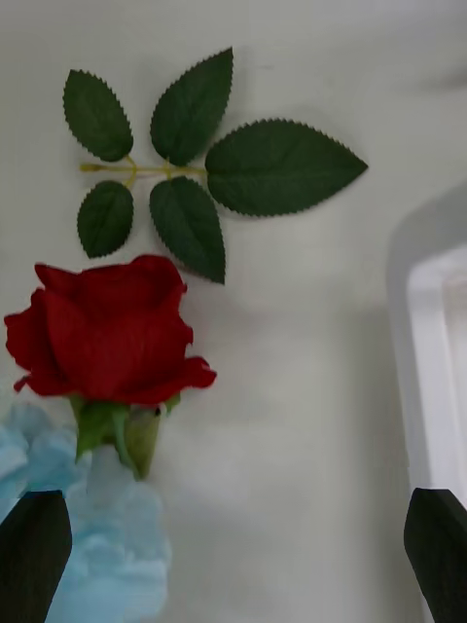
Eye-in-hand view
> Tell me how far into the scene pixel (189,525) sits, measured from the camera. Use inches. Number only.
8.1
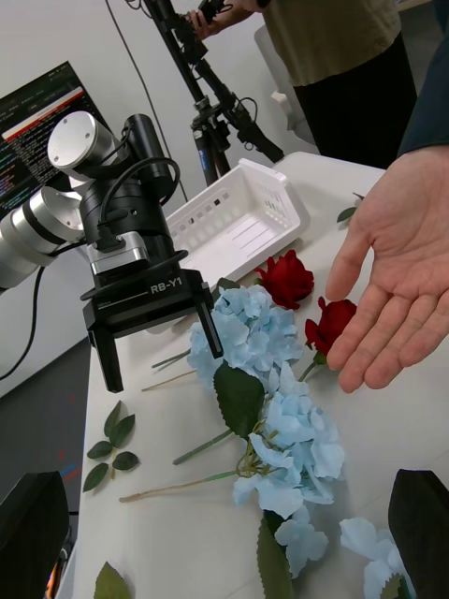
> Tell me how far into the scene pixel (173,441) sits, measured from the camera. Use inches. Number only.
19.9
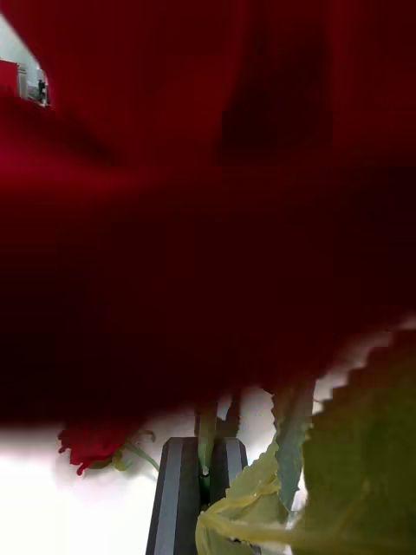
> Tell me how far into the scene pixel (50,516) sits, measured from the camera. Use inches. Number only.
12.2
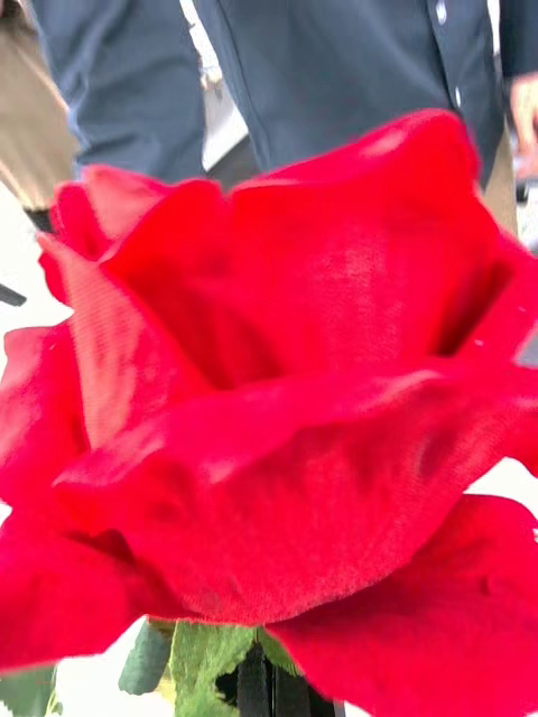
> Tell me how far into the scene pixel (29,37) sits, measured from the camera. Use inches. Number only.
39.5
